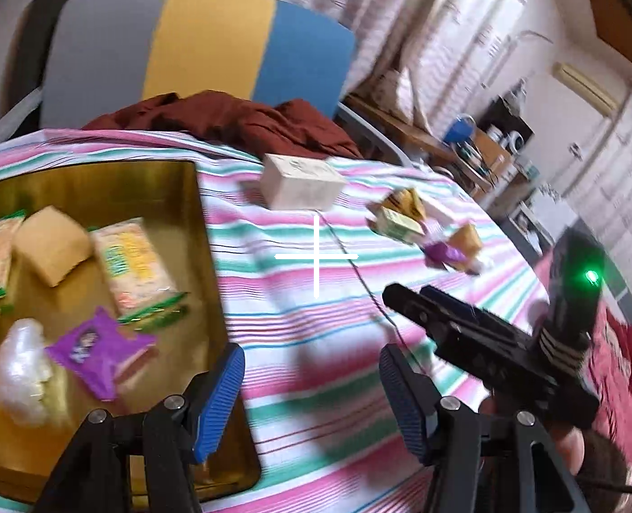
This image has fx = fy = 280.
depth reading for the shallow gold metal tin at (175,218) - 26cm
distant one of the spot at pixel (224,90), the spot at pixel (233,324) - The spot at pixel (224,90)
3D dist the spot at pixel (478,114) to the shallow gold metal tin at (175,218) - 257cm
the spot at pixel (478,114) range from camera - 189cm
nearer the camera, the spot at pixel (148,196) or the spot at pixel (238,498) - The spot at pixel (238,498)
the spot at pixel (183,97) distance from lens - 72cm
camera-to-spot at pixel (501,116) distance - 188cm
